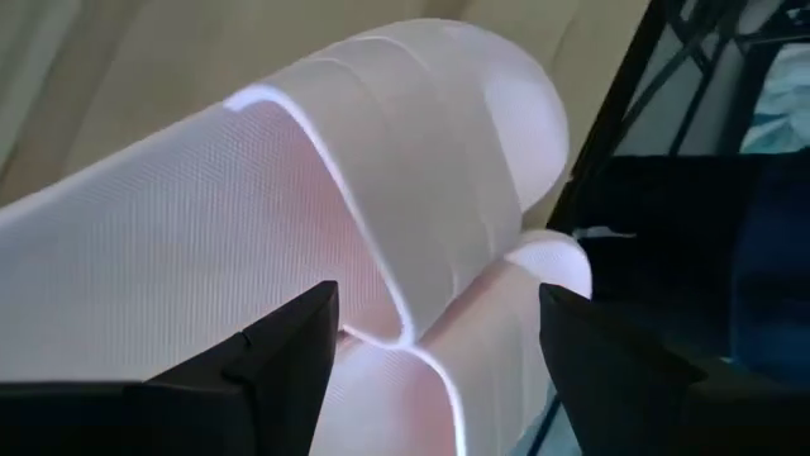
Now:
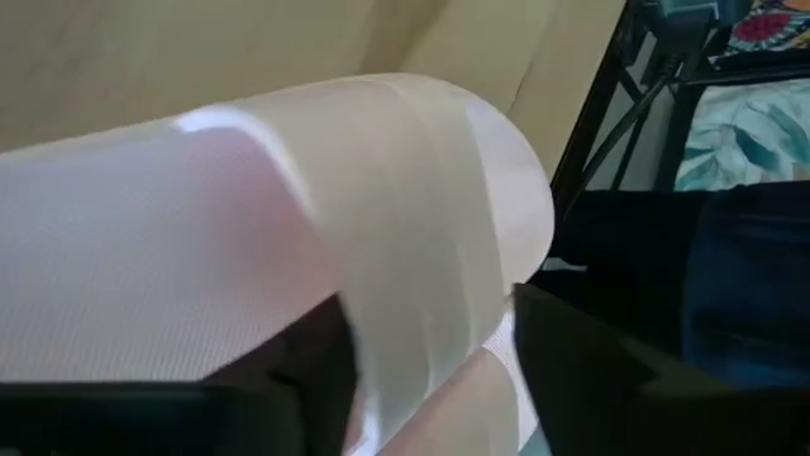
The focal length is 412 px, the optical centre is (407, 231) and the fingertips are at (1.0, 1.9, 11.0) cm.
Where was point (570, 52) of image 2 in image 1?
[612, 6]
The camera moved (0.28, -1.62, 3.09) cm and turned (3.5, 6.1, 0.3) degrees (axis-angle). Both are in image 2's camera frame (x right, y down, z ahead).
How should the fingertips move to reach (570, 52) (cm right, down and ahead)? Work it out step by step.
In image 1: (612, 6)
Lens distortion: small, but the shift is too small to rely on once the turn is undone
Estimated depth ~ 21.2 cm
Right of the camera = (x - centre x) * depth / focal length = (570 - 407) * 21.2 / 412 = 8.4 cm
Down from the camera = (y - centre y) * depth / focal length = (52 - 231) * 21.2 / 412 = -9.2 cm
Offset = (right, down, depth) - fingertips = (8.4, -9.2, 21.2) - (1.0, 1.9, 11.0) = (7.4, -11.1, 10.2) cm
Would closing now pinch that exact spot? no
